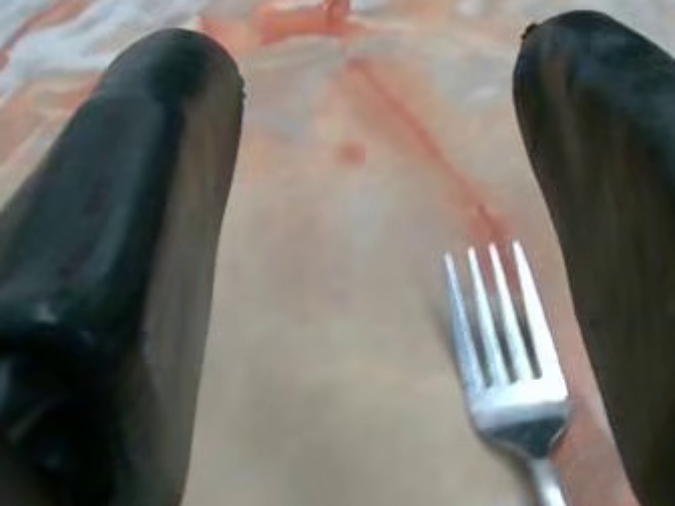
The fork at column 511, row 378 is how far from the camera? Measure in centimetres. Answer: 18.8 centimetres
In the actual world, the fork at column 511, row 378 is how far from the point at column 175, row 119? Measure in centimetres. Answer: 13.4 centimetres
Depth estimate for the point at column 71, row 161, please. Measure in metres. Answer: 0.067 metres
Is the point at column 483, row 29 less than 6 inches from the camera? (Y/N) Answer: N
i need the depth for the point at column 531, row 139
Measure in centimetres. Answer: 10.0 centimetres
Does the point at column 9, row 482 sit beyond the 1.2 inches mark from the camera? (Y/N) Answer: Y
